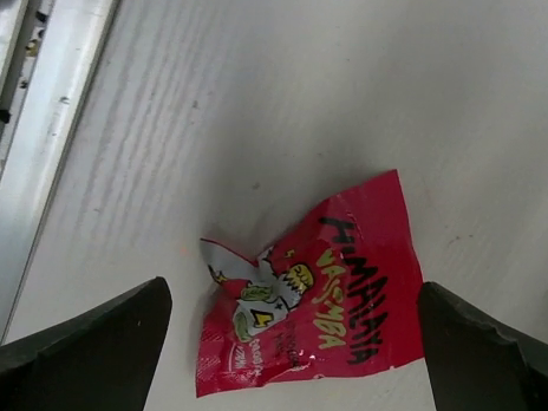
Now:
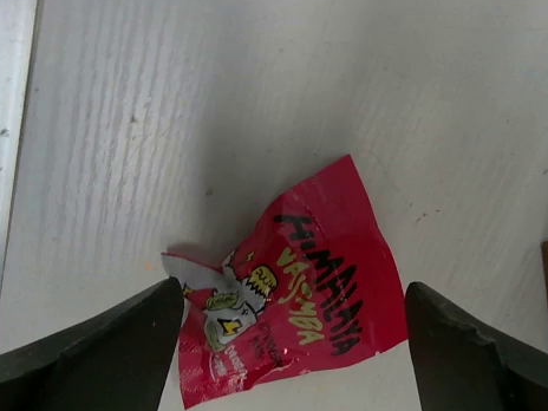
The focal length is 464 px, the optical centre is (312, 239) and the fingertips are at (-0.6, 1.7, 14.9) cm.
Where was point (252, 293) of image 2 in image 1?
[288, 289]
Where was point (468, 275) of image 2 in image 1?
[489, 303]
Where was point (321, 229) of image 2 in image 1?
[362, 237]
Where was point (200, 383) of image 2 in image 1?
[215, 373]
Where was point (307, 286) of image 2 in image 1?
[339, 290]
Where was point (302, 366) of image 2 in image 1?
[317, 370]
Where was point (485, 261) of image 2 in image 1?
[509, 291]
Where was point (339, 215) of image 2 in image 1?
[379, 226]
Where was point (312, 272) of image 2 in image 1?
[347, 277]
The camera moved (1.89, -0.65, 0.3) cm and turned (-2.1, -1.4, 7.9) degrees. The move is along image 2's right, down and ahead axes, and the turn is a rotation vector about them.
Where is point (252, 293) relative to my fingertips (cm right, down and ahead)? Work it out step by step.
Match in image 1: (288, 289)
Lens distortion: small
Without the rotation = (288, 289) rotated by (2.1, 1.4, -7.9) degrees = (305, 274)
Parallax in x = 305 - 252 = 53 px
Pixels from centre = 305 - 312 = -7 px
Depth = (focal length * move right - pixels from centre * move ahead) / parallax = (464 * 1.89 - (-7) * 0.3) / 53 = (876.96 - (-2.1)) / 53 = 879.06 / 53 = 16.6 cm
Right of the camera = (x - centre x) * depth / focal length = (252 - 312) * 16.6 / 464 = -2.1 cm
Down from the camera = (y - centre y) * depth / focal length = (293 - 239) * 16.6 / 464 = 1.9 cm
From the fingertips = (right, down, depth) - fingertips = (-2.1, 1.9, 16.6) - (-0.6, 1.7, 14.9) = (-1.5, 0.2, 1.7) cm
Between the fingers? maybe
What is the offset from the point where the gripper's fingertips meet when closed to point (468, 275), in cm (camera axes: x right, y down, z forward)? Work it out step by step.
Match in image 1: (489, 303)
Lens distortion: small
Without the rotation = (489, 303) rotated by (2.1, 1.4, -7.9) degrees = (507, 261)
Parallax in x = 507 - 468 = 39 px
Pixels from centre = 507 - 312 = 195 px
Depth = (focal length * move right - pixels from centre * move ahead) / parallax = (464 * 1.89 - 195 * 0.3) / 39 = (876.96 - 58.5) / 39 = 818.46 / 39 = 21.0 cm
Right of the camera = (x - centre x) * depth / focal length = (468 - 312) * 21.0 / 464 = 7.1 cm
Down from the camera = (y - centre y) * depth / focal length = (275 - 239) * 21.0 / 464 = 1.6 cm
From the fingertips = (right, down, depth) - fingertips = (7.1, 1.6, 21.0) - (-0.6, 1.7, 14.9) = (7.7, -0.1, 6.1) cm
Between the fingers? no
